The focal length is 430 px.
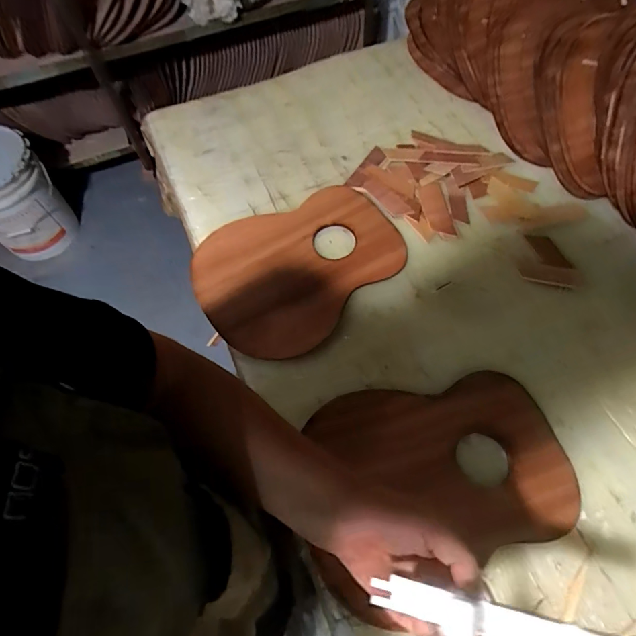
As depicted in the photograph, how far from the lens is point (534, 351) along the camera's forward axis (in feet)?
1.832

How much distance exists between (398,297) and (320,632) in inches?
37.31

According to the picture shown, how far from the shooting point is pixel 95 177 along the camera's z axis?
192.8cm

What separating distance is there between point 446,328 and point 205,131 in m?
0.558

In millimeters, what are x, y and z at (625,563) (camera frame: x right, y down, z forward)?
(324, 259, 460)

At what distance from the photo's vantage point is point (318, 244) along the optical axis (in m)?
0.656

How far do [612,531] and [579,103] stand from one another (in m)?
0.556

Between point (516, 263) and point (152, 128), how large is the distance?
2.233 feet

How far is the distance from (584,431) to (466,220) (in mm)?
332

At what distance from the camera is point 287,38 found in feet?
5.313

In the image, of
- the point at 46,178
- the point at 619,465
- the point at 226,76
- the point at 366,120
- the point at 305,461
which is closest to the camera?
the point at 305,461

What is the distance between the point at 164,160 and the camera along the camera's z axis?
0.762 m

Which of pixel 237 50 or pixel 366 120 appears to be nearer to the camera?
pixel 366 120

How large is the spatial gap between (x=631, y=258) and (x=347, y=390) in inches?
18.01

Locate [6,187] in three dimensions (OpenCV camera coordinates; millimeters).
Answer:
(-1049, -441, 1437)

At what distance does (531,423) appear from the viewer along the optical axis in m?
0.521

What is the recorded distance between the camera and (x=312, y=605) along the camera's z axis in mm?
1069

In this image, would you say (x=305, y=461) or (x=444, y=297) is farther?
(x=444, y=297)

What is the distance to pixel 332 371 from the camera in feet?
1.860

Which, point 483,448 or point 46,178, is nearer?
point 483,448

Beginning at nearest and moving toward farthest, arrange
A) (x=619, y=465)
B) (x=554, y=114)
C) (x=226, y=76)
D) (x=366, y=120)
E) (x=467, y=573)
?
(x=467, y=573) < (x=619, y=465) < (x=554, y=114) < (x=366, y=120) < (x=226, y=76)

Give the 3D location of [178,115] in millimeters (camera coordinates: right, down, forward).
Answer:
(-266, -386, 812)

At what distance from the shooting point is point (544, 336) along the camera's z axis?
22.24 inches
